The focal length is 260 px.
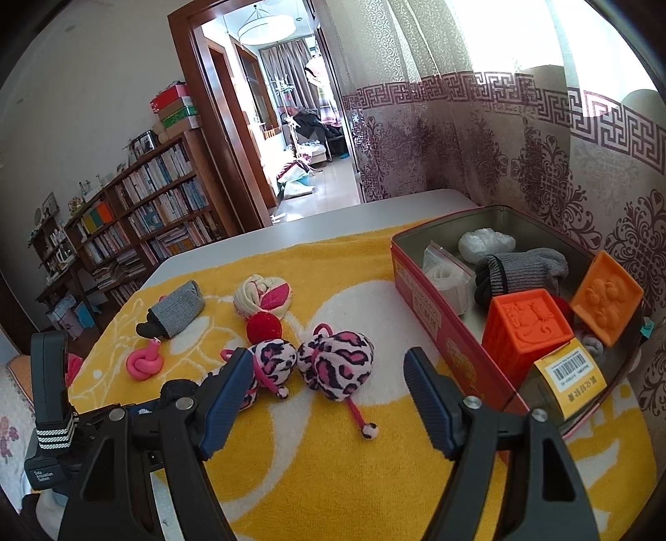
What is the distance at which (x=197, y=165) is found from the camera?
1259 millimetres

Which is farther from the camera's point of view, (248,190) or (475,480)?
(248,190)

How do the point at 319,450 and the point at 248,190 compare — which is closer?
the point at 319,450

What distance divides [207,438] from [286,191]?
319.8cm

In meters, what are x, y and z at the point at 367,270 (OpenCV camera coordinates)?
(0.051, -0.017, 0.323)

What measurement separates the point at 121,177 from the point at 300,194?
2.11m

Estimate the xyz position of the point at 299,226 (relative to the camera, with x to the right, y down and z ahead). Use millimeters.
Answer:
(-59, -120, 522)

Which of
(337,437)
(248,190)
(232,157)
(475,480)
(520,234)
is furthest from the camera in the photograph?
(248,190)

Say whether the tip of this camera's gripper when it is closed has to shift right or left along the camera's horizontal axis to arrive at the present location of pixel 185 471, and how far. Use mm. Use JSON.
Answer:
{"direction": "left", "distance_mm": 37}

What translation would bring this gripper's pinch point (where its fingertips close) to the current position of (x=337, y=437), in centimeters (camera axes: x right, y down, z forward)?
(0.6, 7.6, 3.6)

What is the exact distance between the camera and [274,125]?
11.886ft

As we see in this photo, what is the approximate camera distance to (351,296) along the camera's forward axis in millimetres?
292

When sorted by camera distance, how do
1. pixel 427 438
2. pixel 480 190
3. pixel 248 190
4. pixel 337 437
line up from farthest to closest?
pixel 248 190, pixel 480 190, pixel 337 437, pixel 427 438

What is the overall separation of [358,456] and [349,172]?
11.827ft

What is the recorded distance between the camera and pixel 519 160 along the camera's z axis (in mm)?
262

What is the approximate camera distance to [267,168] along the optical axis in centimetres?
269.0

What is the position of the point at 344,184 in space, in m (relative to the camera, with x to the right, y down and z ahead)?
(0.203, -1.240, 2.993)

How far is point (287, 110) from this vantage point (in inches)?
137.64

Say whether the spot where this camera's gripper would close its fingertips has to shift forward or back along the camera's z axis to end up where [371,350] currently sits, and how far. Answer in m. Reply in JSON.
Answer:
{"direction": "forward", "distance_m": 0.065}

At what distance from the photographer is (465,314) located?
221mm

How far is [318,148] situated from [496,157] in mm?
4023

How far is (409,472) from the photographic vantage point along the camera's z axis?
5.06 inches

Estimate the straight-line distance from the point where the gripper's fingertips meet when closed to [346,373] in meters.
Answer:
0.05

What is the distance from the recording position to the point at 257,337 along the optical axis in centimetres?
23.6

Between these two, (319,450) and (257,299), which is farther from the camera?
(257,299)

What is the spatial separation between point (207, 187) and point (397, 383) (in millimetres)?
1538

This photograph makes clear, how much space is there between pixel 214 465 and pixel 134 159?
194.7 cm
